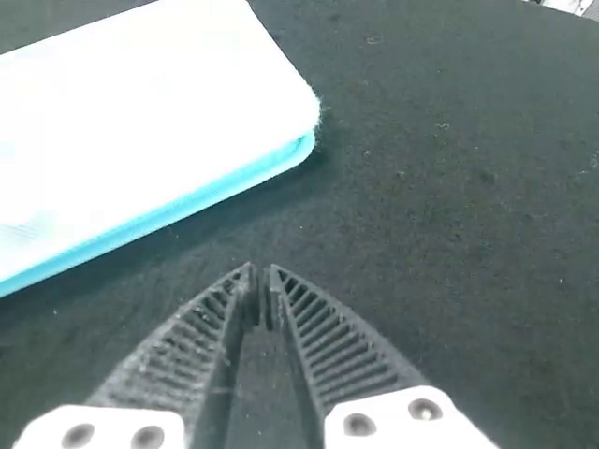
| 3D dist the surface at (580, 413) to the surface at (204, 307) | 18.6 cm |
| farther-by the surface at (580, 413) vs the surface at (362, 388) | 10.4 cm |
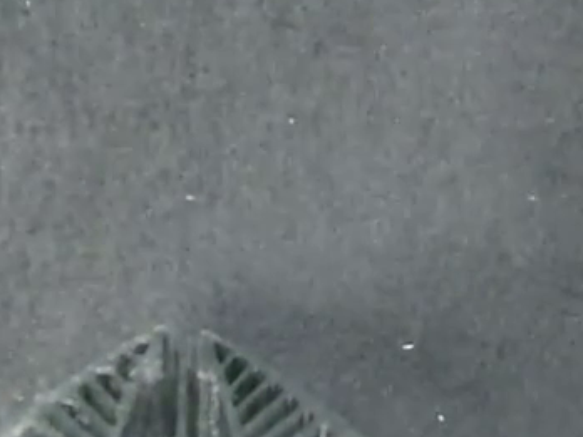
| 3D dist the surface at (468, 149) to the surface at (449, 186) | 0.8 cm |
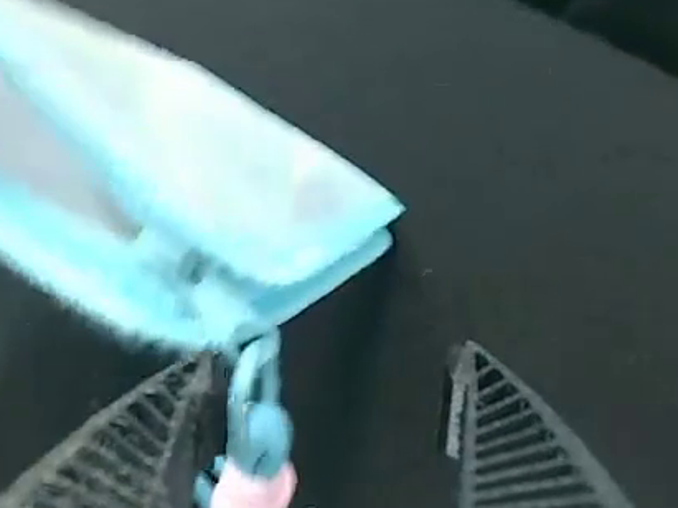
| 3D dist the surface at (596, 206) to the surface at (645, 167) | 4.2 cm |
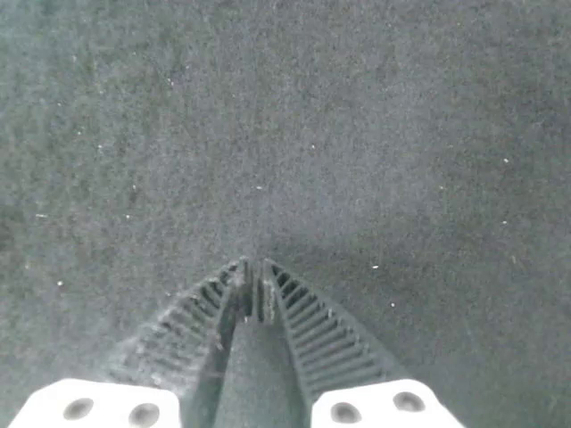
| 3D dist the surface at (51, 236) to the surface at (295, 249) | 8.1 cm |
